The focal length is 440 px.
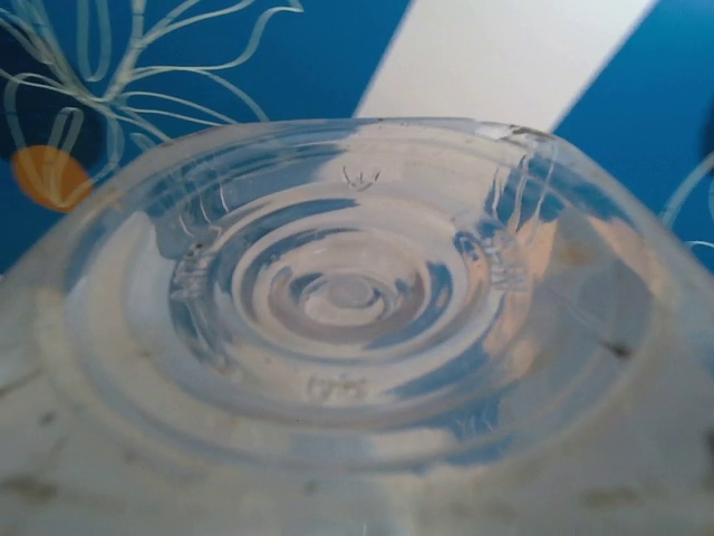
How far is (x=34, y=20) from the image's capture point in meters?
0.274

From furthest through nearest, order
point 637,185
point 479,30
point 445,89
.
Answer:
point 637,185 → point 445,89 → point 479,30

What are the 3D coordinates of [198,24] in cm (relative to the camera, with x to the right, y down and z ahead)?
(-9.9, -15.1, 27.0)

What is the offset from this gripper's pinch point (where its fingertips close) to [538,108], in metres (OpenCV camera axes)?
(0.118, -0.140, 0.196)

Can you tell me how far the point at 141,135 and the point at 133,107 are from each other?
2.0cm

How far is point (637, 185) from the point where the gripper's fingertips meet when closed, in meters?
0.317

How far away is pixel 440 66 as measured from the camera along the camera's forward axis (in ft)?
0.909

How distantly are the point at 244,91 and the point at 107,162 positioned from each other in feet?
0.416

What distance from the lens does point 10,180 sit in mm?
344

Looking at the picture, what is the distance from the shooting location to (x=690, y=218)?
0.331 metres

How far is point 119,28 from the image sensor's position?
10.76 inches

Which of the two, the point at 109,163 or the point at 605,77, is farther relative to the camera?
the point at 109,163

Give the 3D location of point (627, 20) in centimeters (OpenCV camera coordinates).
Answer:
(15.9, -14.5, 25.6)

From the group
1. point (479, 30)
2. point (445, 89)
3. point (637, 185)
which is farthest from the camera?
point (637, 185)

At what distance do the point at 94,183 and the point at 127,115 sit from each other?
70 mm

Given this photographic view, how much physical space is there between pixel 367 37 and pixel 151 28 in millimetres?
136

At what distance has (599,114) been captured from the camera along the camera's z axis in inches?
11.39

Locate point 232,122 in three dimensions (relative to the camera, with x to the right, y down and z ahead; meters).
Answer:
(-0.088, -0.101, 0.306)

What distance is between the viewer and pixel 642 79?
0.902ft

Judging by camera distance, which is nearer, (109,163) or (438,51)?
(438,51)

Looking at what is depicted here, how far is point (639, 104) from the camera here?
0.932ft

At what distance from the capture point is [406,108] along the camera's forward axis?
294mm

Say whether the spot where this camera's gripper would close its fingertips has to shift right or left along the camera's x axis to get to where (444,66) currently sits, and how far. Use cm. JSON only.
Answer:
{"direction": "right", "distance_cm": 5.4}

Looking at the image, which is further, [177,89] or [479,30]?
[177,89]

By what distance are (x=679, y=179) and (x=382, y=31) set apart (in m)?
0.236

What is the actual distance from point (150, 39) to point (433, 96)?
185 mm
